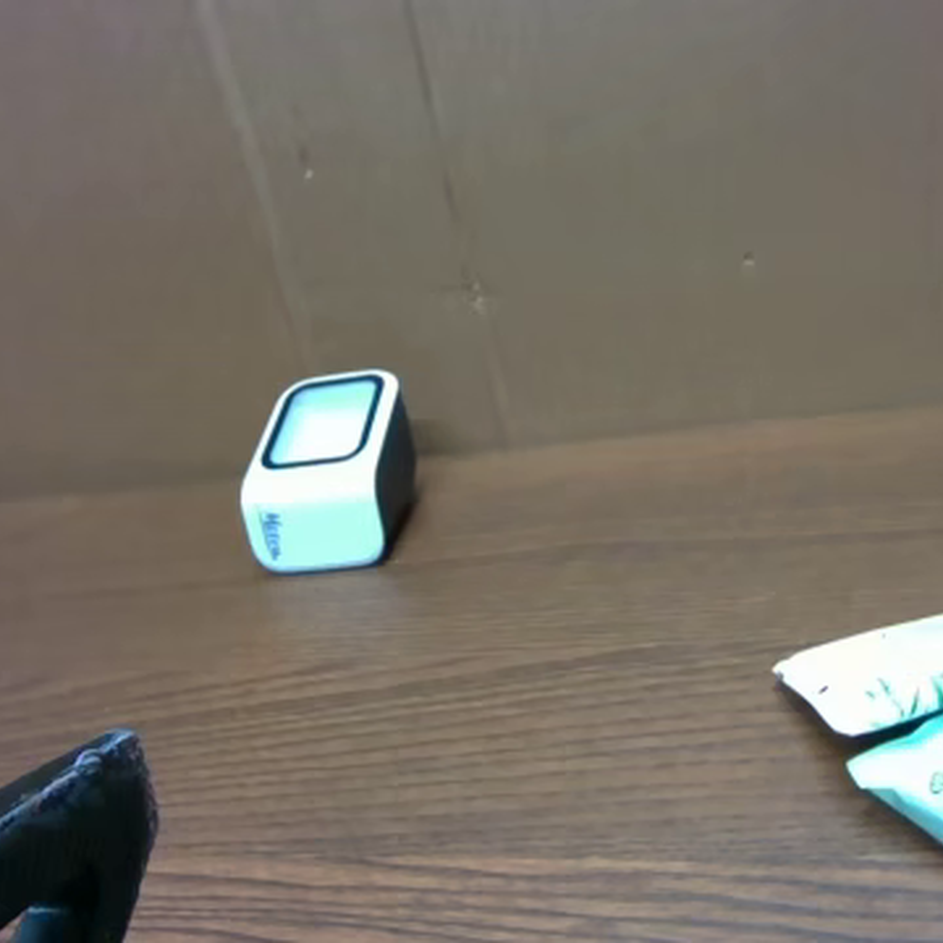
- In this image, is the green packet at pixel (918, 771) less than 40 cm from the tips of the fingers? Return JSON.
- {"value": true}
